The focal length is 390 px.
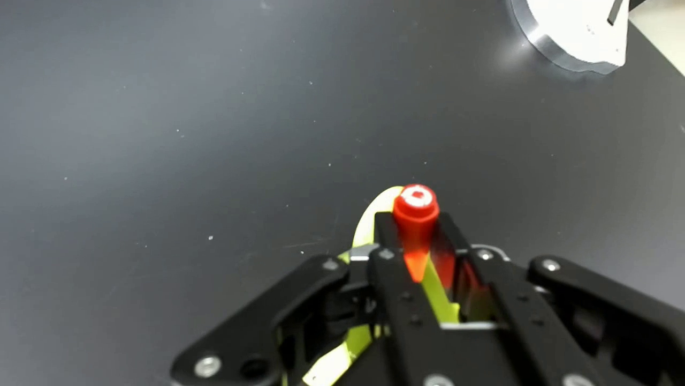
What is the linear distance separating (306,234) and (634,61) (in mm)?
535

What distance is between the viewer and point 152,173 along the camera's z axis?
0.799ft

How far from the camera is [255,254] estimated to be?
25.3 centimetres

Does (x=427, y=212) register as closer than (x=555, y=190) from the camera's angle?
Yes

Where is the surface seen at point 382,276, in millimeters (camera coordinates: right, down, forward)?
(11, 23, 112)

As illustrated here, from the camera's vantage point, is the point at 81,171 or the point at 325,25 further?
the point at 325,25

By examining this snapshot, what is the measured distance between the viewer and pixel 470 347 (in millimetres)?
90

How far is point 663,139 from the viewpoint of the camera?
0.501 meters

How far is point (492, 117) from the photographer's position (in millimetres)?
384

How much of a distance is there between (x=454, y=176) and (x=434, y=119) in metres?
0.055

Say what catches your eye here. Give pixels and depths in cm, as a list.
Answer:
- marker (415, 217): 16.1 cm

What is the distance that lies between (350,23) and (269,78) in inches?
3.99

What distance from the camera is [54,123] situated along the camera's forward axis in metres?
0.231

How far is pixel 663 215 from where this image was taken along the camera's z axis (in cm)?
45.0

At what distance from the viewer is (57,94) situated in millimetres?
236

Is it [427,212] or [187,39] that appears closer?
[427,212]

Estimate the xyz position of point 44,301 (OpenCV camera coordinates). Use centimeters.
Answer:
(-15.6, 5.5, 20.4)

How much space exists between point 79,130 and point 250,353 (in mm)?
216
